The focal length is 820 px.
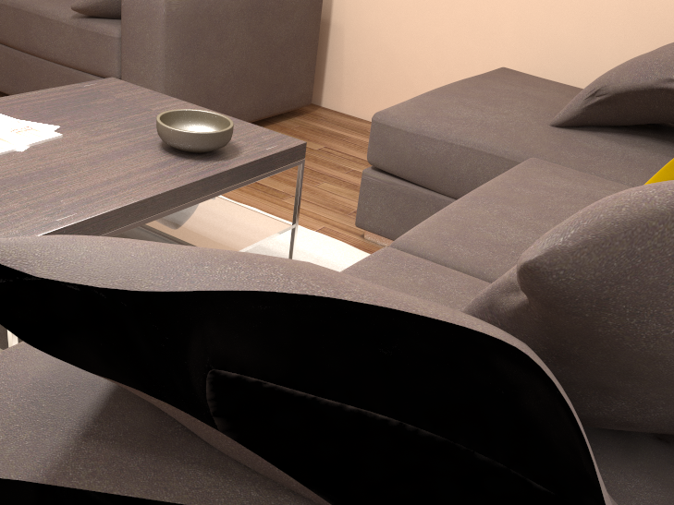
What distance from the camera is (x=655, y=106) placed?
287cm

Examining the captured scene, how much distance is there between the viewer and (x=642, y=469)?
4.27 ft

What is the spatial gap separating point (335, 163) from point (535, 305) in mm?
3178

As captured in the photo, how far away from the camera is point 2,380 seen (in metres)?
1.02

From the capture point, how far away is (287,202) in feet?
11.8

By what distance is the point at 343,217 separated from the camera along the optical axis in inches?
139

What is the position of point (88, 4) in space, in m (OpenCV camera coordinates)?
(-1.11, -1.11, 3.75)

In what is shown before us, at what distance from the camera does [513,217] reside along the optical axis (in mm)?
2211

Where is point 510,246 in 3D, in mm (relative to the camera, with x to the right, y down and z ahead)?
(436, -14, 2048)

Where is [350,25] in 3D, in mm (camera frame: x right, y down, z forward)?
(81, -1295, 4731)

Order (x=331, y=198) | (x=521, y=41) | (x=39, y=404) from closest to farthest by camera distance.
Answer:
(x=39, y=404) → (x=331, y=198) → (x=521, y=41)

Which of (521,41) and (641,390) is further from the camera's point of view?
(521,41)

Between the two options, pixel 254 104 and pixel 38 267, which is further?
pixel 254 104

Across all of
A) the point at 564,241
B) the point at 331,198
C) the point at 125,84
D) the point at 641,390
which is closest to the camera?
the point at 564,241

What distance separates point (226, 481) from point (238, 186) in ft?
5.08

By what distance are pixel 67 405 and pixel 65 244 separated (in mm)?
198

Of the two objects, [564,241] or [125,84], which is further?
[125,84]

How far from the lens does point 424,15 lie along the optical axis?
4464mm

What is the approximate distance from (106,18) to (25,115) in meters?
1.54

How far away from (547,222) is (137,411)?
147 centimetres

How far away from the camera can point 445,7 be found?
4.39m

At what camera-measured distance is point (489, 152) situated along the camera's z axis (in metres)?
2.90

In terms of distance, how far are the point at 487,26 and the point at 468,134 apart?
157cm
